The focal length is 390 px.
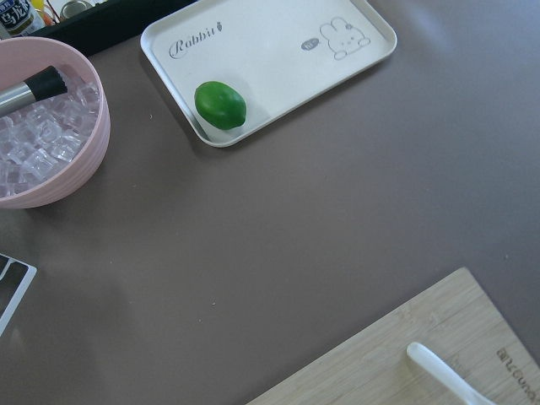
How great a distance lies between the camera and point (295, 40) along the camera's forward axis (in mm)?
554

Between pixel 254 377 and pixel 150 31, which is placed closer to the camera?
pixel 254 377

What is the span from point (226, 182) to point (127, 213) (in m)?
0.122

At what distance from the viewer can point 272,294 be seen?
0.429 m

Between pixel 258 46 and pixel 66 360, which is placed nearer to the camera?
pixel 66 360

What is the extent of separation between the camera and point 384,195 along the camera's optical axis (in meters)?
0.470

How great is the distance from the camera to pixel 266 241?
0.451 m

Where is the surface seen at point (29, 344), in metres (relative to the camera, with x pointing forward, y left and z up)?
(0.413, 0.254, -0.148)

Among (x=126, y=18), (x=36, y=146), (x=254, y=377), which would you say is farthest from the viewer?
(x=126, y=18)

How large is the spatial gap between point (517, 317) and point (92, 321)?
45.4 cm

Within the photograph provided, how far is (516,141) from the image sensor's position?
493 mm

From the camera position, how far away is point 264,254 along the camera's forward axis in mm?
446

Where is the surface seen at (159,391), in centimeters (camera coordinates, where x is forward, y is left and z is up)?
(39.6, 11.1, -18.8)

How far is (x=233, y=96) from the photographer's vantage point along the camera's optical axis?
470mm

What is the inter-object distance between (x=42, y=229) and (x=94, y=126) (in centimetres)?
14.1

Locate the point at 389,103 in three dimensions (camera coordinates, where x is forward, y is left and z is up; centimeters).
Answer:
(51.7, -15.7, 13.4)

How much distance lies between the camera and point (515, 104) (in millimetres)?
513

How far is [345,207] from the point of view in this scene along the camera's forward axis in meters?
0.465

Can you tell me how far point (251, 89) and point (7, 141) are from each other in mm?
293

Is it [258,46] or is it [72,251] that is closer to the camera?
[72,251]

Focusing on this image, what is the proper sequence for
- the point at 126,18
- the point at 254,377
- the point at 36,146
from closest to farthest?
the point at 254,377
the point at 36,146
the point at 126,18

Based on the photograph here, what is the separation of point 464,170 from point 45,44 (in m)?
0.512

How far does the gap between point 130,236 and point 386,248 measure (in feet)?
0.965
